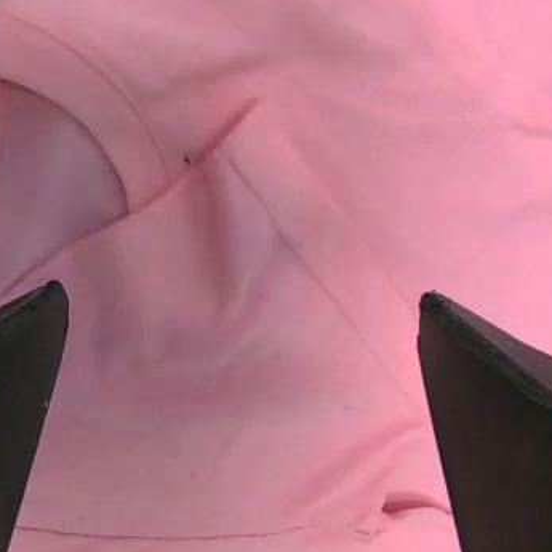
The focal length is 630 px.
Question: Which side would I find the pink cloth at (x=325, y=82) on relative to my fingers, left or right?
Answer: Right.

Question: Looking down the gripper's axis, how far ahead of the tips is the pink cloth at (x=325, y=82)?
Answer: Around 0.097 meters.

